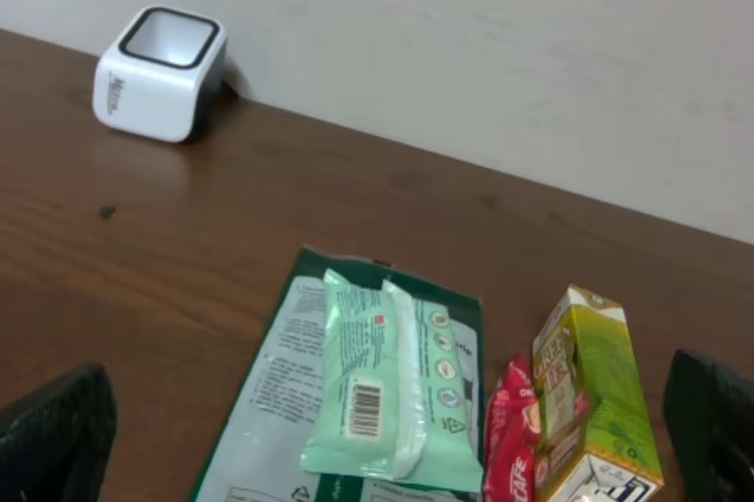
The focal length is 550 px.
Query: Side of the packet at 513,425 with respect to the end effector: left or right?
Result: right
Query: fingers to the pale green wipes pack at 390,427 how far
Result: ~17.5 cm
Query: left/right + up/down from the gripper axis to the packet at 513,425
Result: right: 7.2 cm; down: 16.3 cm
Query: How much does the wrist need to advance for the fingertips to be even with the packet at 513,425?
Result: ~15.0 cm
